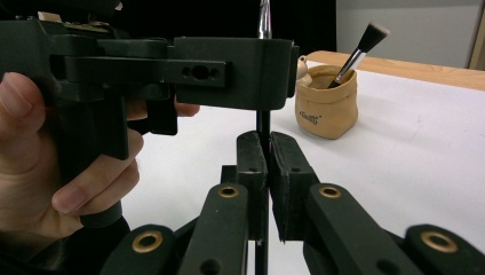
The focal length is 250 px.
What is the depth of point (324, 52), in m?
0.630
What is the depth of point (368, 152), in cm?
29.7
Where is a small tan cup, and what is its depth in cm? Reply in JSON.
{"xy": [325, 105], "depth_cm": 30.6}
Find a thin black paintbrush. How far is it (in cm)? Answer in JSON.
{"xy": [376, 32], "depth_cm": 27.3}
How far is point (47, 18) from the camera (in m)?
0.121
